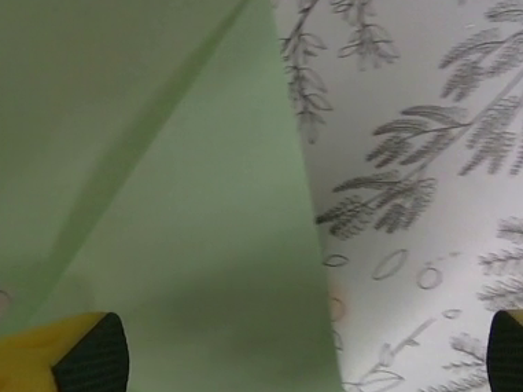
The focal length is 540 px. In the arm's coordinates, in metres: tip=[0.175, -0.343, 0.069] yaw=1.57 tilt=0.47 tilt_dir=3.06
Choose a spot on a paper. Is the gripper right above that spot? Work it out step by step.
Paper: at (83, 105)
Spot straight below the gripper: (298, 268)
Offset right in the picture ≈ -0.058 m
Offset up in the picture ≈ 0.045 m
Picture right, in the arm's axes = (cos(yaw), sin(yaw)) = (cos(1.57), sin(1.57)) = (0.001, 1.000)
Picture up, in the arm's axes = (-sin(yaw), cos(yaw)) = (-1.000, 0.001)
Move = offset right * picture right + offset up * picture up = -0.058 * (0.001, 1.000) + 0.045 * (-1.000, 0.001) = (-0.045, -0.058) m
New position = tip + move = (0.175, -0.343) + (-0.045, -0.058) = (0.130, -0.401) m
Length of the move = sqrt((-0.045)^2 + (-0.058)^2) = 0.073 m
Lined up (within 0.02 m)? 0.073 >= 0.02, so no
